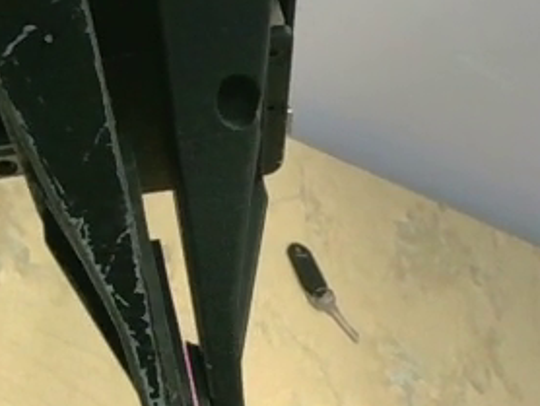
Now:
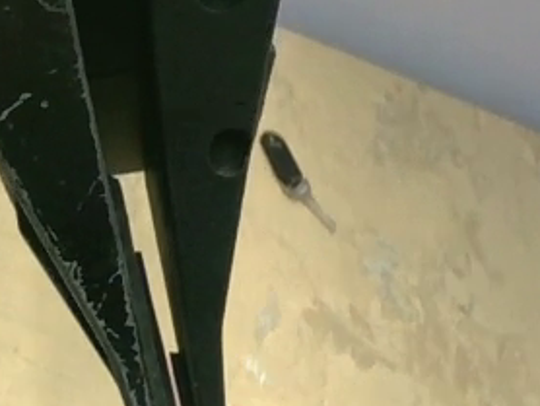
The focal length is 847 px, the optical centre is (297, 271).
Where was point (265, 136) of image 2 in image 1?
[292, 248]
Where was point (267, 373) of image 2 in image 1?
out of view
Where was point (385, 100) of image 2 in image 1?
[407, 217]
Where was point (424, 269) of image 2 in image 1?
[444, 382]
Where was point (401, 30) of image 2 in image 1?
[422, 152]
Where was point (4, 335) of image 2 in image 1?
out of view
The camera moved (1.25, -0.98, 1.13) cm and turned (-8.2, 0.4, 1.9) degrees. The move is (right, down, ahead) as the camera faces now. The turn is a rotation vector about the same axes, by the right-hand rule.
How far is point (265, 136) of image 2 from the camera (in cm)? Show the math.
Match in image 1: (292, 248)
Lens distortion: small
With the camera's turn undone = (292, 248) rotated by (8.2, -0.4, -1.9) degrees = (283, 126)
Parallax in x = 283 - 265 = 18 px
Pixels from centre = 283 - 297 = -14 px
Depth = (focal length * move right - pixels from centre * move ahead) / parallax = (847 * 1.25 - (-14) * 1.13) / 18 = (1058.75 - (-15.82)) / 18 = 1074.57 / 18 = 59.7 cm
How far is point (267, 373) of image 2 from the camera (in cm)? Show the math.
Match in image 1: out of view, so can't triangulate
Estimated depth ~ 50.5 cm
